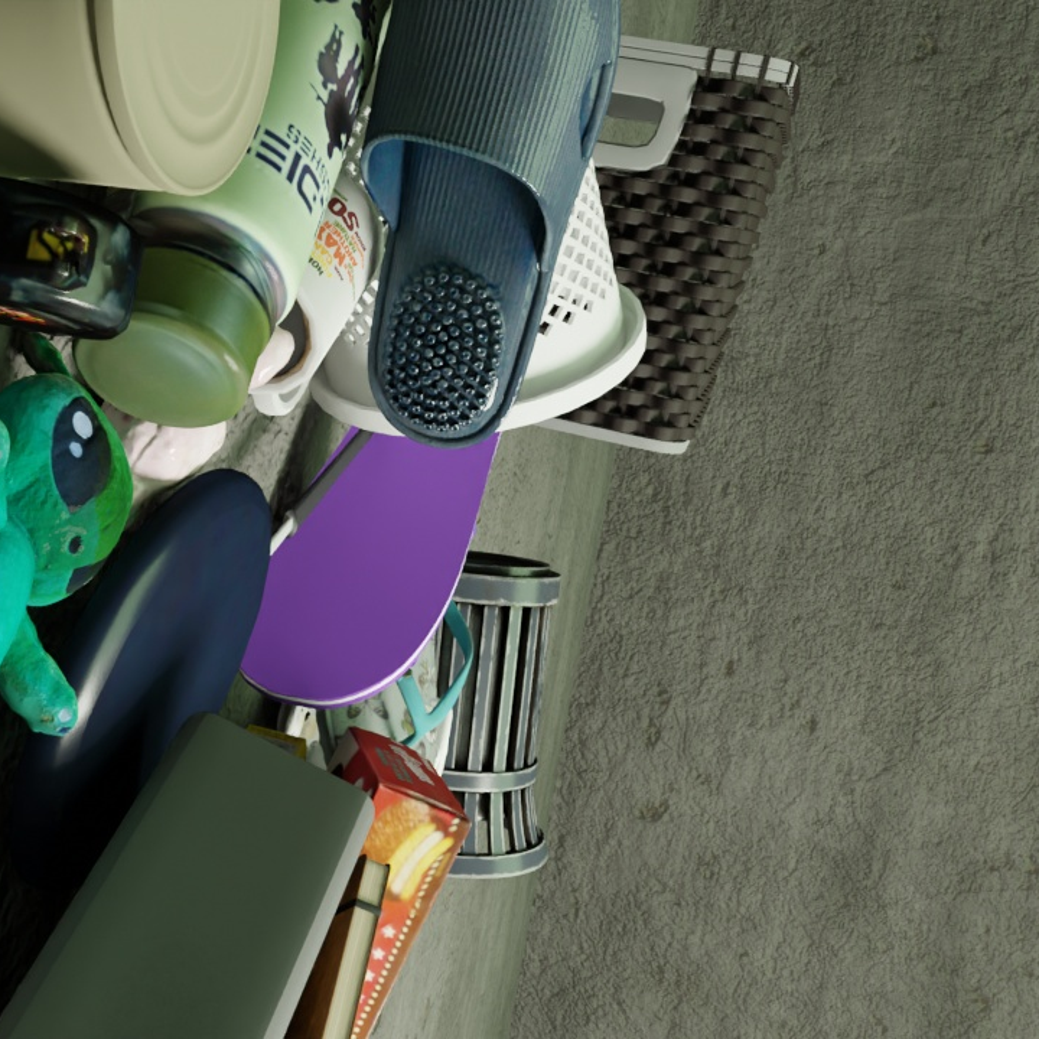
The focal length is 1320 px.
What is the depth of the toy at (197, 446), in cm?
55.1
